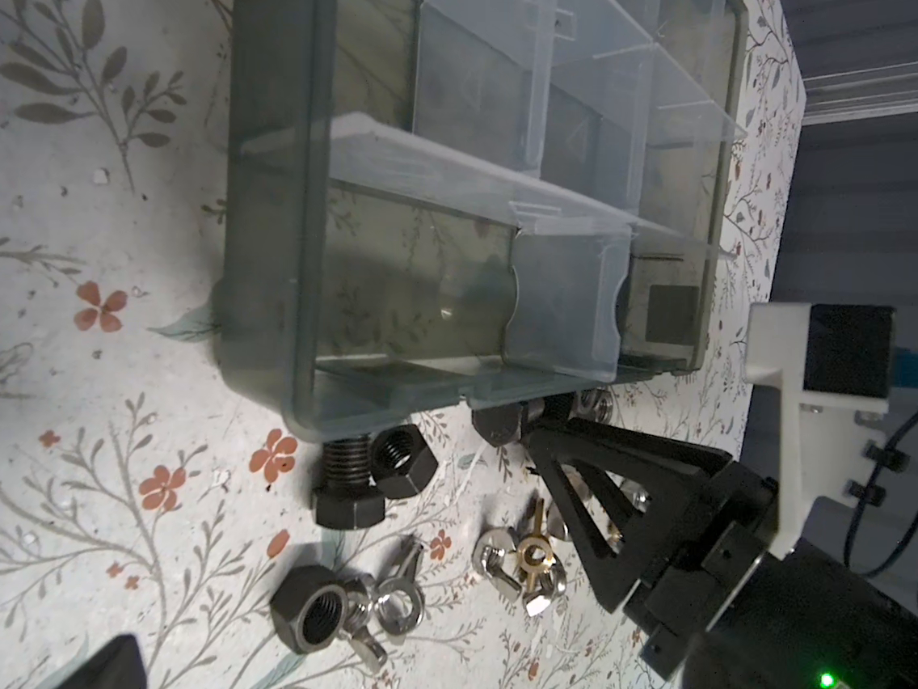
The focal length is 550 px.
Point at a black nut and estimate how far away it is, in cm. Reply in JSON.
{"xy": [312, 598], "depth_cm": 18.2}
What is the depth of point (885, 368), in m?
0.193
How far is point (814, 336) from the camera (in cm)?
20.2
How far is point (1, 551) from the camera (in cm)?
12.8
